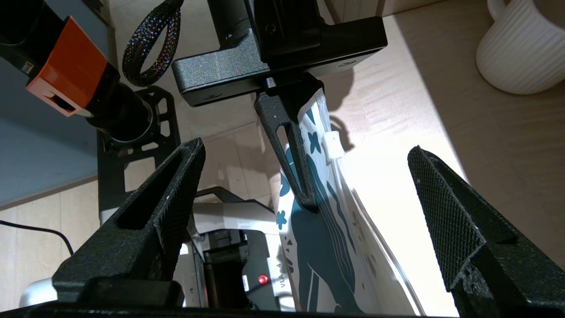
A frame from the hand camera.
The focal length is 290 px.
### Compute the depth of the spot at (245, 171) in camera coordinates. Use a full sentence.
From the lens, the spot at (245, 171) is about 1176mm away.

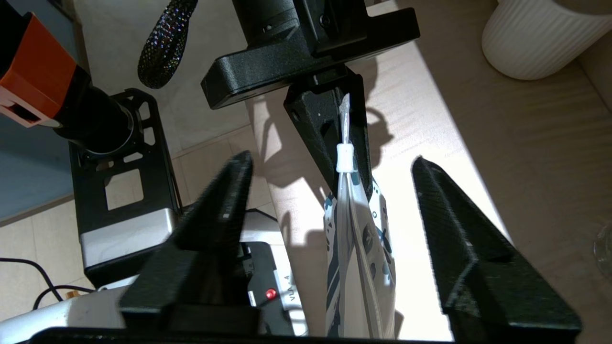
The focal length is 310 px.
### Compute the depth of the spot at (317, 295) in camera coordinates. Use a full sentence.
From the lens, the spot at (317, 295) is about 297mm away.

